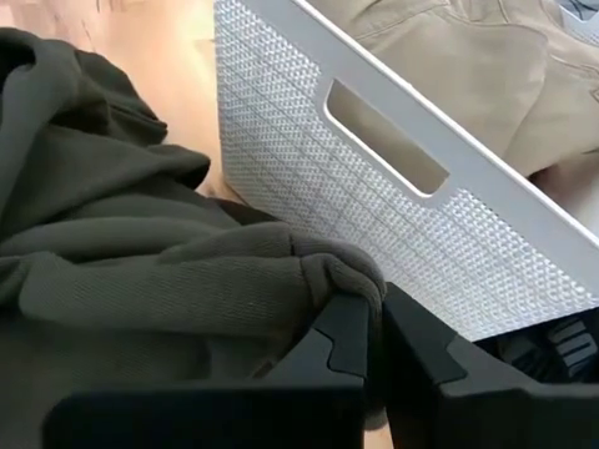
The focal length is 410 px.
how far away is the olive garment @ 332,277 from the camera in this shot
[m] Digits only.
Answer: 0.099
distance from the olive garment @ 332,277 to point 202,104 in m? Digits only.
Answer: 0.386
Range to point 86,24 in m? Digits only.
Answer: 0.463
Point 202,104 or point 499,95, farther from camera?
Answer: point 202,104
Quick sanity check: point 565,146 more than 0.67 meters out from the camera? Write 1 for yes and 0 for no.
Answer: 0
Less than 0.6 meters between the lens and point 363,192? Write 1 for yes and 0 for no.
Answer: 1
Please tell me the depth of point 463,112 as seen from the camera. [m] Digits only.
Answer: 0.280
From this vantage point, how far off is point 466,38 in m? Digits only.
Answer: 0.286
